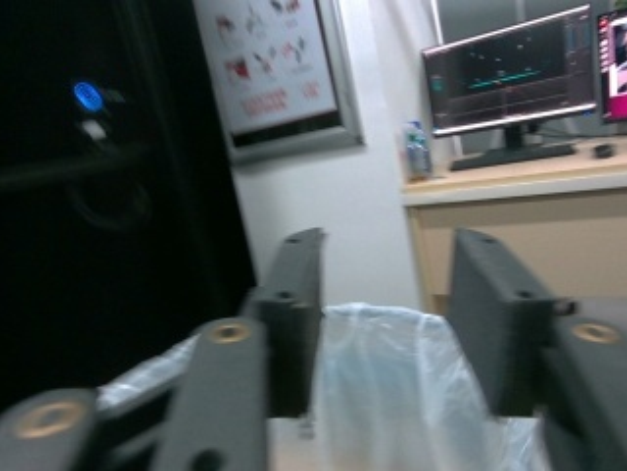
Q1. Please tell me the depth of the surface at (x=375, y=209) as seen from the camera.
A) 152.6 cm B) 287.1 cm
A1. A

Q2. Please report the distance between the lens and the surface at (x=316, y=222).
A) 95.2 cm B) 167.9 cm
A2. B

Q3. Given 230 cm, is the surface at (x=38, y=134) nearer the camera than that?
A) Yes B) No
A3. A

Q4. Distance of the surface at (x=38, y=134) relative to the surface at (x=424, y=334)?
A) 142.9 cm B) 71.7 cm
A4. A

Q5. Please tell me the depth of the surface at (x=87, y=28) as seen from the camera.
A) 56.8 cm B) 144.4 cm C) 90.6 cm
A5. B

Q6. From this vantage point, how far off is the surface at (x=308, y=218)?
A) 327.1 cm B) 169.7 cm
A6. B

